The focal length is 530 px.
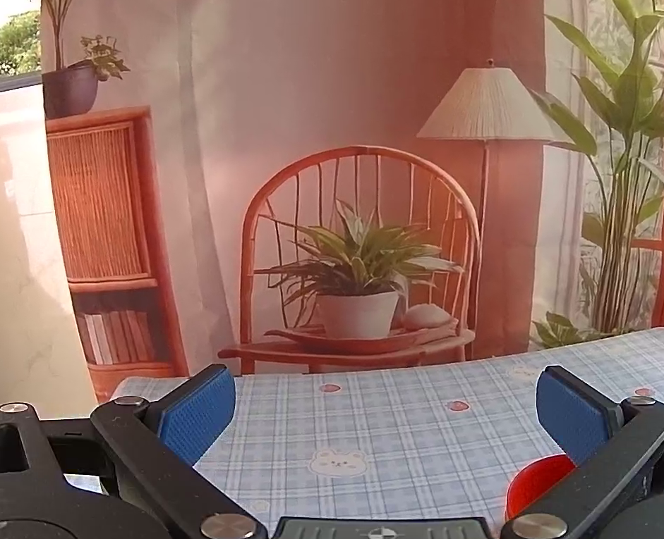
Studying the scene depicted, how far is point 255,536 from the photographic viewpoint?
2.36 inches

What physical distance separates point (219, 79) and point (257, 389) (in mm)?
471

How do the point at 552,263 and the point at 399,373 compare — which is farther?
the point at 552,263

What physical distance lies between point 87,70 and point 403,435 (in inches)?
28.57

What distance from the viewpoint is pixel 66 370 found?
1260mm

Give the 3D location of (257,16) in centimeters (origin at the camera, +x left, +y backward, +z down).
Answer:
(12.2, -74.0, -38.6)

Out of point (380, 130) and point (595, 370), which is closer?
point (595, 370)

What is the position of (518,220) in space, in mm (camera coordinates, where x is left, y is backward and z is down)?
(-322, -873, -85)

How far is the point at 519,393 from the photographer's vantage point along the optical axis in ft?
2.217

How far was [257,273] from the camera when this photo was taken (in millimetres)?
879

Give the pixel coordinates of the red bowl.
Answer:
(535,484)

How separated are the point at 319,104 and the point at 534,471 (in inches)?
23.81

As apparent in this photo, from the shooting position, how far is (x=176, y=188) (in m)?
0.820

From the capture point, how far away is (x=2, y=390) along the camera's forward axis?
1288 mm

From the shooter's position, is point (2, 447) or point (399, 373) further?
point (399, 373)

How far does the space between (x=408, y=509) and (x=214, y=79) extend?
2.157 ft

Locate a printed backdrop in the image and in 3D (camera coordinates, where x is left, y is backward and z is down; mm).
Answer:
[366, 88], at (-51, -784, -281)

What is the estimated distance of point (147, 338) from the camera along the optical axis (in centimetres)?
90.3

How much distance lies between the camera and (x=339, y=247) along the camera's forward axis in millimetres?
869
